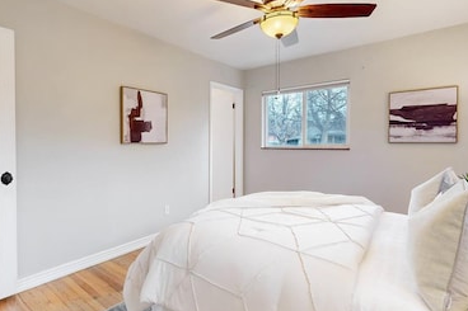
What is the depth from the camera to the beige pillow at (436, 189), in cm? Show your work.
Opposite edges: (407, 211), (457, 174)
Real size parallel to the image plane ≈ 35.8 cm
Size in the image = √((457 - 407)² + (211 - 174)²) = 62 px
Focal length ≈ 290 px
Distance = focal length · real size / size in the image = 290 · 35.8 / 62 = 167.5 cm
